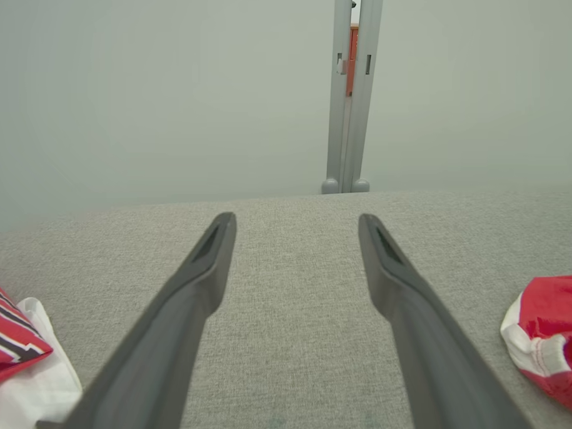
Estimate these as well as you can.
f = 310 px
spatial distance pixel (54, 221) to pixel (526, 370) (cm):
45.5
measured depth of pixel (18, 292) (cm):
24.6
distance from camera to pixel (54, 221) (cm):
35.1
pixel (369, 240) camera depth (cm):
9.7
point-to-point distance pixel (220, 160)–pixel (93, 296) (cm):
45.0
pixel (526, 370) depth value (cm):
17.1
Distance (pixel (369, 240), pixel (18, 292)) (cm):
29.5
